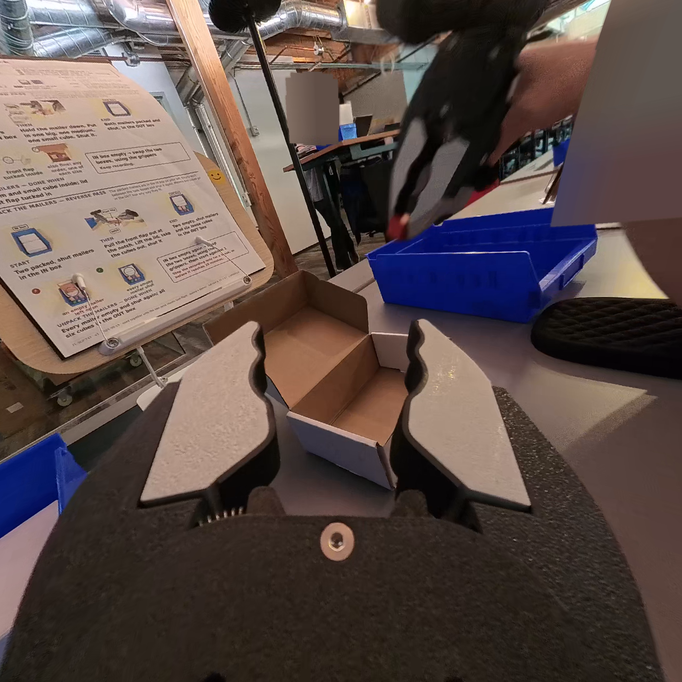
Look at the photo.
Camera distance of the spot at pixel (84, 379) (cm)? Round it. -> around 290 cm
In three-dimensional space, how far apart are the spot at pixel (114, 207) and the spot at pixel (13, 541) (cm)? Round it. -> around 37 cm
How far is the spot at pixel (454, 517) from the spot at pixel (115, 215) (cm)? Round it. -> around 49 cm
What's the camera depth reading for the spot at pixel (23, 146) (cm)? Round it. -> around 33 cm
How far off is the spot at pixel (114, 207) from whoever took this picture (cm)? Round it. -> around 38 cm
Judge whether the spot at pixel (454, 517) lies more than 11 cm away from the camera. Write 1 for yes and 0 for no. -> 0
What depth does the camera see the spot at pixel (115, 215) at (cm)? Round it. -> around 37 cm
